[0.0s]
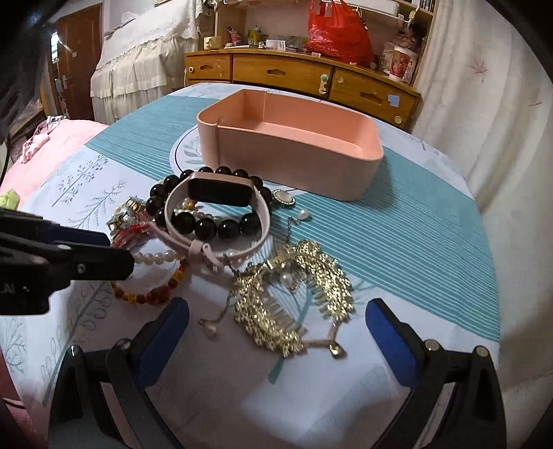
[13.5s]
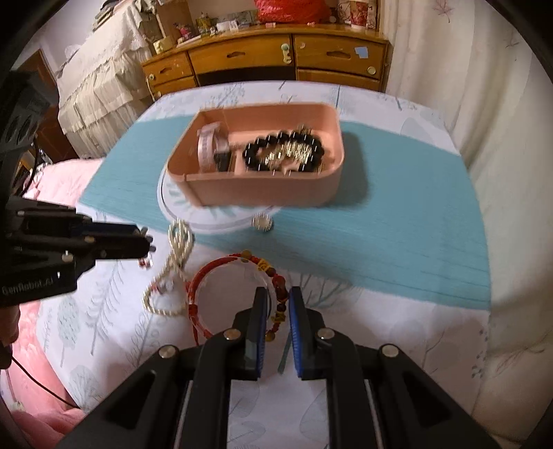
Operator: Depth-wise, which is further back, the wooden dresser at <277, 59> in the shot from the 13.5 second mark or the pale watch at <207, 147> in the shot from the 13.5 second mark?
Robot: the wooden dresser
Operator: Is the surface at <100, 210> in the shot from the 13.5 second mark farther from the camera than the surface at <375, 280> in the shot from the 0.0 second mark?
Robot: yes
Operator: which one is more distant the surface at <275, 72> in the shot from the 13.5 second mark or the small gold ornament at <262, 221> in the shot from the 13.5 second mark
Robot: the surface at <275, 72> in the shot from the 13.5 second mark
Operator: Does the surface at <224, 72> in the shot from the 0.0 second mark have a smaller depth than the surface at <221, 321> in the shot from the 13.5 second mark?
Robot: no
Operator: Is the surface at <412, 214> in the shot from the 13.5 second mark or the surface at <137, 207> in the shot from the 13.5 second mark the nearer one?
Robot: the surface at <412, 214> in the shot from the 13.5 second mark
